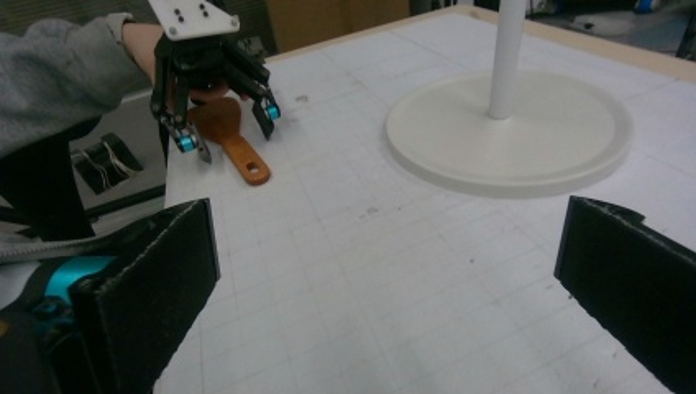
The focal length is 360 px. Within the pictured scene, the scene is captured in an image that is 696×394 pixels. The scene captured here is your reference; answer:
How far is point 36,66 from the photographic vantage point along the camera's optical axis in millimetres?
375

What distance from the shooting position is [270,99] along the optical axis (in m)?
0.38

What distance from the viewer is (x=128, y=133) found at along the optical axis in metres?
2.27

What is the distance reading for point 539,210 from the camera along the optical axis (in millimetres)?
240

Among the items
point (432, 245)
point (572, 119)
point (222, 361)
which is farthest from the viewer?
point (572, 119)

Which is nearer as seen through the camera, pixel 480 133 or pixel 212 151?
pixel 480 133

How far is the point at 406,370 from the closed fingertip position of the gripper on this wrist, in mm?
100

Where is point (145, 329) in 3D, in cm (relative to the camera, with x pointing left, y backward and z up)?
(3.5, -6.2, -2.3)

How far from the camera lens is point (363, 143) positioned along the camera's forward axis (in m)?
0.35

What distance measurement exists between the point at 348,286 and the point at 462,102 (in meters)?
0.23

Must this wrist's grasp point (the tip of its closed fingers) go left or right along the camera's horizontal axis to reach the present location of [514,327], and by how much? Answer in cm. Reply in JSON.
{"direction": "right", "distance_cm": 7.6}

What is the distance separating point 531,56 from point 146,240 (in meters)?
0.50

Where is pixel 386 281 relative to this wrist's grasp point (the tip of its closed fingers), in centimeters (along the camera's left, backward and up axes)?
(-1.5, -10.5, -4.3)

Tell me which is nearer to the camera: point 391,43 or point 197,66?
point 197,66

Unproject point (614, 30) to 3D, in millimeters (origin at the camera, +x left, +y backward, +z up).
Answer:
(-1882, -2480, 1176)

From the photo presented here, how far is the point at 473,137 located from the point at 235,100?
0.32 meters

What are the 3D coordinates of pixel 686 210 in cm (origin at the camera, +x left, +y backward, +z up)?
(-20.8, -21.6, -0.8)

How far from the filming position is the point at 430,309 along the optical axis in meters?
0.20

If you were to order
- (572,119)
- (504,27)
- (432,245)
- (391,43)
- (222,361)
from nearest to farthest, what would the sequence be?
1. (222,361)
2. (432,245)
3. (504,27)
4. (572,119)
5. (391,43)

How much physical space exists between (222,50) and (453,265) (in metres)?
0.29

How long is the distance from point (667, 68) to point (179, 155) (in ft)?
1.76

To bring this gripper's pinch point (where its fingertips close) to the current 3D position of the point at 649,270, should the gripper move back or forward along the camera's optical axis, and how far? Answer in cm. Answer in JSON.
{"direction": "back", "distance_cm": 4.4}

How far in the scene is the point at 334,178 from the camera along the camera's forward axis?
0.31 meters

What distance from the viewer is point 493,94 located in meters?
0.31

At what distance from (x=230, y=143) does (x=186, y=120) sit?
0.05m

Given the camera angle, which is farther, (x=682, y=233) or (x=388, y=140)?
(x=388, y=140)

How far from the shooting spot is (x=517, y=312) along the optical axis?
0.19 meters
